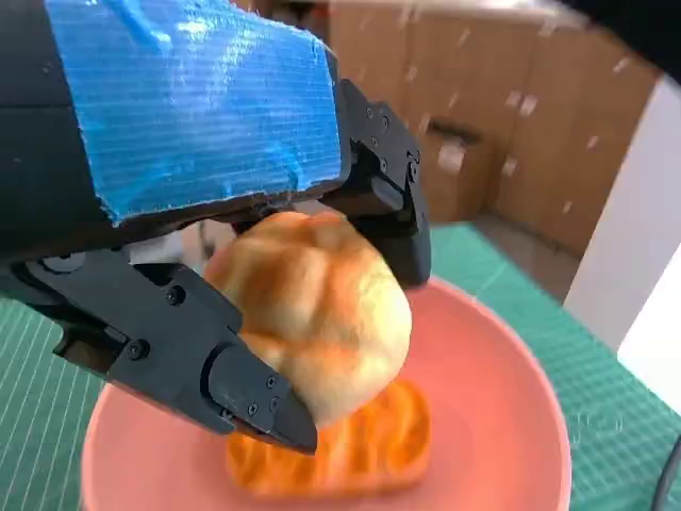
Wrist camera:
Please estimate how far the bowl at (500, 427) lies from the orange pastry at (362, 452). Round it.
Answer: ~7 cm
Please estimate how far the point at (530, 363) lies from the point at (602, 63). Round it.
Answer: ~154 cm
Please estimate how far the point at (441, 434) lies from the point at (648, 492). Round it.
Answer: ~13 cm
